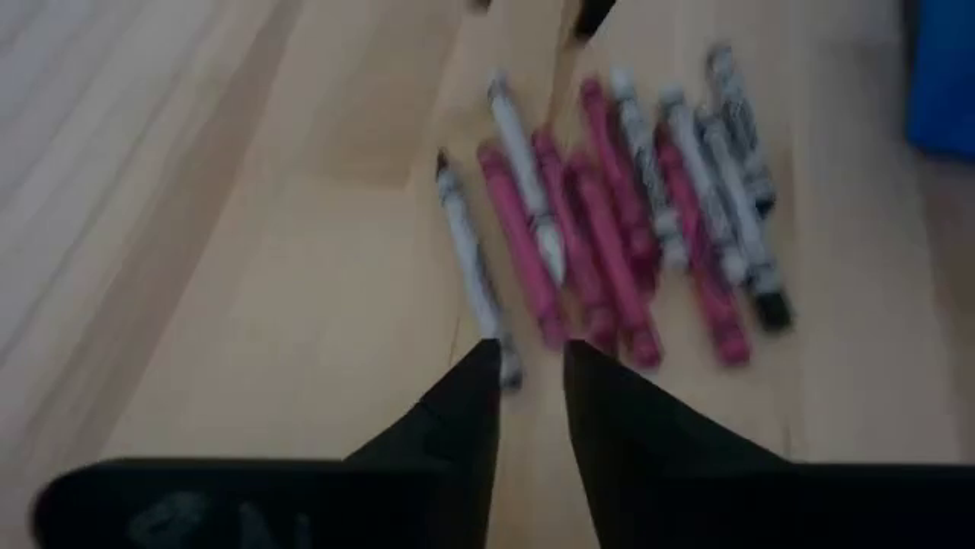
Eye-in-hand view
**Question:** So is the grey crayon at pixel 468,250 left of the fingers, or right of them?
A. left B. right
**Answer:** A

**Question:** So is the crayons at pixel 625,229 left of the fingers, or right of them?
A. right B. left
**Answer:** A

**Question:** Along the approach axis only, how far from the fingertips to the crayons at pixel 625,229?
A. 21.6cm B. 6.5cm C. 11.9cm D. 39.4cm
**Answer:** B

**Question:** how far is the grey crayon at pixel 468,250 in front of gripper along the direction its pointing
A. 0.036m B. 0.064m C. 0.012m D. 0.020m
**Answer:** B

